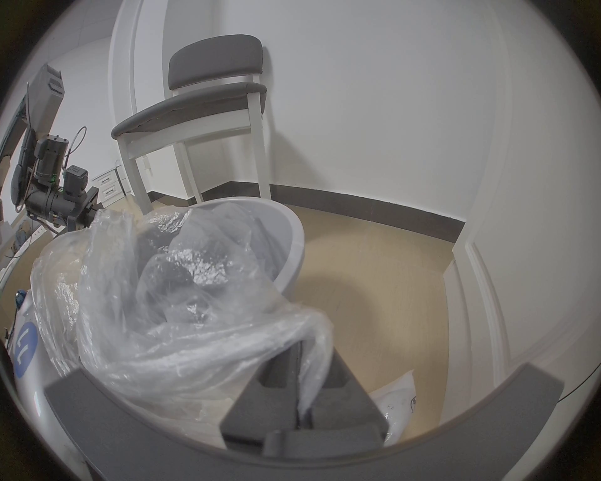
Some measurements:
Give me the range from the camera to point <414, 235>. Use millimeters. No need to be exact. 536 millimetres
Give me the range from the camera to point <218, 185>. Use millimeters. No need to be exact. 838 millimetres
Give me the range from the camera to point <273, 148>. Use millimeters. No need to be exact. 658 millimetres
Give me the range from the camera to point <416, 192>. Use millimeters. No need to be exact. 480 millimetres
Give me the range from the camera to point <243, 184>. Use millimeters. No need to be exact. 851 millimetres
